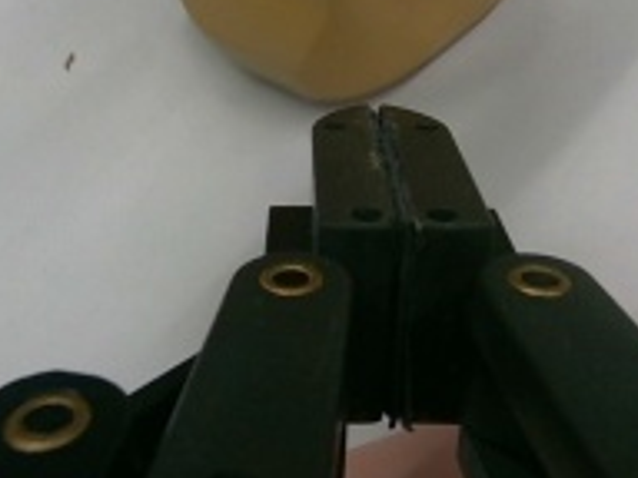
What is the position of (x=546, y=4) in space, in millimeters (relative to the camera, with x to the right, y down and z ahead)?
(50, -51, 155)

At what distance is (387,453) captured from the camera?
0.095m

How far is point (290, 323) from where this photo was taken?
0.232 feet

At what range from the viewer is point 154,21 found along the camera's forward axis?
6.72 inches

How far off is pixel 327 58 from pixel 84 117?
2.40 inches

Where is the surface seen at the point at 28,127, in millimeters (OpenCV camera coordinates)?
(-66, -25, 162)

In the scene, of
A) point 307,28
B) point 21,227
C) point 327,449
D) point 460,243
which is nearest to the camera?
point 327,449

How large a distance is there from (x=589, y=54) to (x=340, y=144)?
0.075m

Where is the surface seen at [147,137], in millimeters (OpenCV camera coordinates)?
(-37, -22, 155)

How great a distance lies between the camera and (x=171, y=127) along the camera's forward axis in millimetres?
156

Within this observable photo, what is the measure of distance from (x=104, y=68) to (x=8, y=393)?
0.118 m

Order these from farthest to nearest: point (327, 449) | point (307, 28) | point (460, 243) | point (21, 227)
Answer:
point (21, 227), point (307, 28), point (460, 243), point (327, 449)

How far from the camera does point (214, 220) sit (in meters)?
0.143

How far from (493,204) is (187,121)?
67mm

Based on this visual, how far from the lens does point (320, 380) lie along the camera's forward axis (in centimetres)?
6.4

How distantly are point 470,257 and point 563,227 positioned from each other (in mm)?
57

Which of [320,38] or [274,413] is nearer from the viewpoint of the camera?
[274,413]

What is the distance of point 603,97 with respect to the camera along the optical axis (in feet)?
0.466

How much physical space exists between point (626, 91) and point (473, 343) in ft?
0.279

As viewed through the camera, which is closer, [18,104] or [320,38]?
[320,38]

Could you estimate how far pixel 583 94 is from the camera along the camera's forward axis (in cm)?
14.3

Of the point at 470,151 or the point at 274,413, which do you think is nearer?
the point at 274,413

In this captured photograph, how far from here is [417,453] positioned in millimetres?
92
